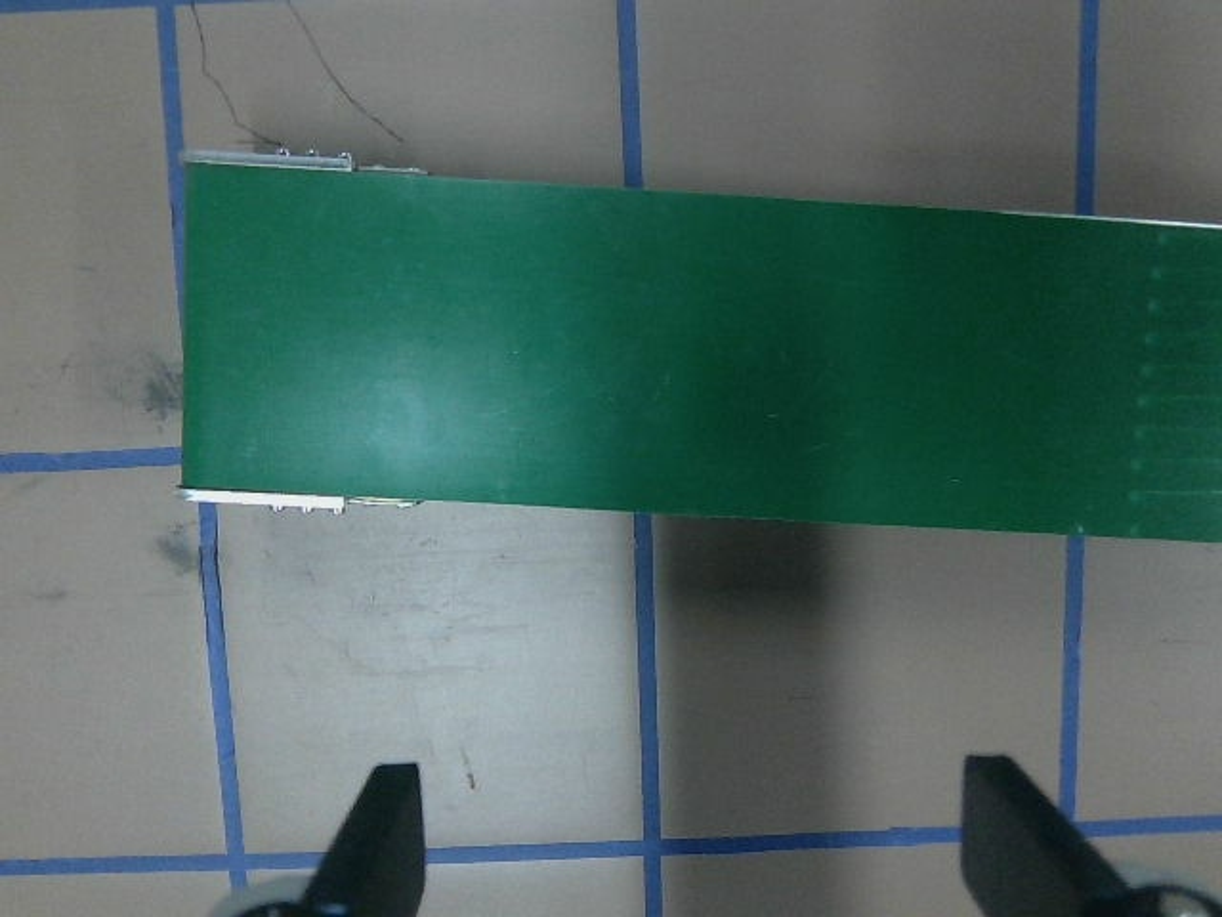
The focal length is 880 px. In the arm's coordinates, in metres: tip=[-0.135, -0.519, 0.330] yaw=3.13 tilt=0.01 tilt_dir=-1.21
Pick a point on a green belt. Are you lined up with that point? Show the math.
Green belt: pixel (405, 335)
Where the gripper would land: (640, 505)
Gap right in the picture: about -0.111 m
Gap up in the picture: about 0.093 m
Picture right, in the arm's axes = (cos(yaw), sin(yaw)) = (cos(3.13), sin(3.13)) = (-1.000, 0.012)
Picture up, in the arm's axes = (-sin(yaw), cos(yaw)) = (-0.012, -1.000)
Move = gap right * picture right + gap up * picture up = -0.111 * (-1.000, 0.012) + 0.093 * (-0.012, -1.000) = (0.110, -0.094) m
Target = tip + move = (-0.135, -0.519) + (0.110, -0.094) = (-0.025, -0.613) m
Length of the move = sqrt(0.110^2 + (-0.094)^2) = 0.145 m
Lined up (within 0.02 m)? 0.145 >= 0.02, so no
